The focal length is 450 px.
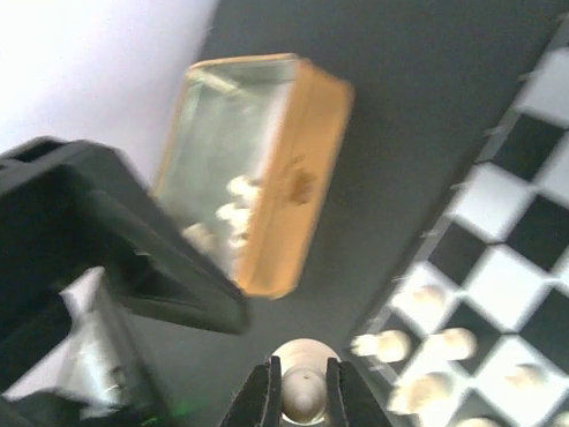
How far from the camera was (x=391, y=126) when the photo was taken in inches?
12.36

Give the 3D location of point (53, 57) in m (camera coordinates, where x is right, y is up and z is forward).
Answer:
(-0.287, 0.195, 0.569)

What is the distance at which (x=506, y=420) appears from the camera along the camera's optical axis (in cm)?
20.3

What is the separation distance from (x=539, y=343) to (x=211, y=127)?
1.232ft

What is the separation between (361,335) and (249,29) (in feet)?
1.186

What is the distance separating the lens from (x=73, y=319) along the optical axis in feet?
0.574

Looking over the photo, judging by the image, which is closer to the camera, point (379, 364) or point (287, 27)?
point (379, 364)

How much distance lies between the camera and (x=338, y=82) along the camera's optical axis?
341 mm

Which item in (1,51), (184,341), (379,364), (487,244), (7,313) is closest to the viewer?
(7,313)

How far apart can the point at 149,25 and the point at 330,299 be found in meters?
0.477

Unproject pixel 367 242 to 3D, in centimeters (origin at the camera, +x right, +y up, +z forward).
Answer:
(5.7, -2.0, 30.9)

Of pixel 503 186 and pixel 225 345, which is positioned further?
pixel 225 345

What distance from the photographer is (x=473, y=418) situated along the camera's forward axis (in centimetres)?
21.4

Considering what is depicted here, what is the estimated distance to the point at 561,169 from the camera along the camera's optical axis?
8.19 inches

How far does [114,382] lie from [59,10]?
0.468 metres

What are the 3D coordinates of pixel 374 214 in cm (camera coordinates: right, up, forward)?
(6.2, -0.1, 31.0)

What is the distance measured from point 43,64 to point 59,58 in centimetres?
2.0

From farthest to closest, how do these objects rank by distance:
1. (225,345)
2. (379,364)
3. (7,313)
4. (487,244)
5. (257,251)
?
(225,345) > (257,251) > (379,364) > (487,244) > (7,313)

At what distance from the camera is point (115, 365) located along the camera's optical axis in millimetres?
587

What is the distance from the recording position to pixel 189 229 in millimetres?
475

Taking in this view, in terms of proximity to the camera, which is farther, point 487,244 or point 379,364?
point 379,364

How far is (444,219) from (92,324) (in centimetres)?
60.1

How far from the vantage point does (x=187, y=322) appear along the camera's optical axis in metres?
0.156
